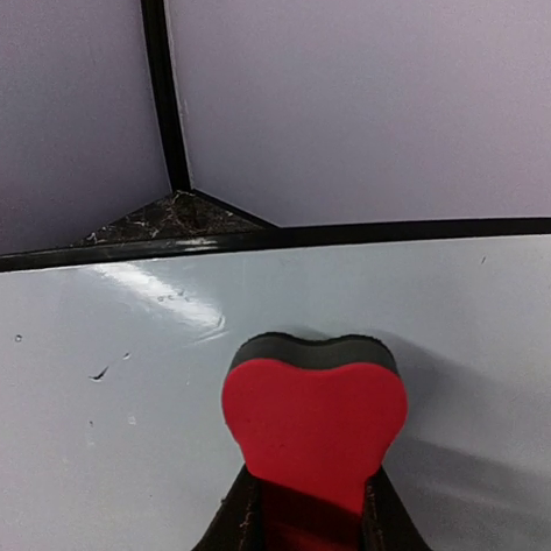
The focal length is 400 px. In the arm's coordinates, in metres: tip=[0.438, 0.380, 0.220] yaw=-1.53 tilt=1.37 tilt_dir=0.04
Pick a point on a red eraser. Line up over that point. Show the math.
Red eraser: pixel (313, 410)
Where the gripper would land: (311, 474)
Gap right in the image ~ 0.000 m
Gap up in the image ~ 0.001 m
Image right, in the arm's axes = (cos(yaw), sin(yaw)) = (cos(-1.53), sin(-1.53)) = (0.041, -0.999)
Image up, in the arm's axes = (-sin(yaw), cos(yaw)) = (0.999, 0.041)
Move = gap right * image right + gap up * image up = 0.000 * (0.041, -0.999) + 0.001 * (0.999, 0.041) = (0.001, 0.000) m
New position = tip + move = (0.438, 0.380) + (0.001, 0.000) = (0.439, 0.380) m
Length of the move = sqrt(0.001**2 + 0.000**2) = 0.001 m
Lined up to begin with (within 0.02 m)? 0.001 < 0.02, so yes
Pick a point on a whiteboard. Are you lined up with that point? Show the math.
Whiteboard: pixel (91, 353)
Where the gripper would land: (311, 474)
Gap right in the image ~ -0.068 m
Gap up in the image ~ 0.029 m
Image right, in the arm's axes = (cos(yaw), sin(yaw)) = (cos(-1.53), sin(-1.53)) = (0.041, -0.999)
Image up, in the arm's axes = (-sin(yaw), cos(yaw)) = (0.999, 0.041)
Move = gap right * image right + gap up * image up = -0.068 * (0.041, -0.999) + 0.029 * (0.999, 0.041) = (0.026, 0.069) m
New position = tip + move = (0.438, 0.380) + (0.026, 0.069) = (0.464, 0.449) m
Length of the move = sqrt(0.026**2 + 0.069**2) = 0.074 m
Lined up (within 0.02 m)? 0.074 >= 0.02, so no
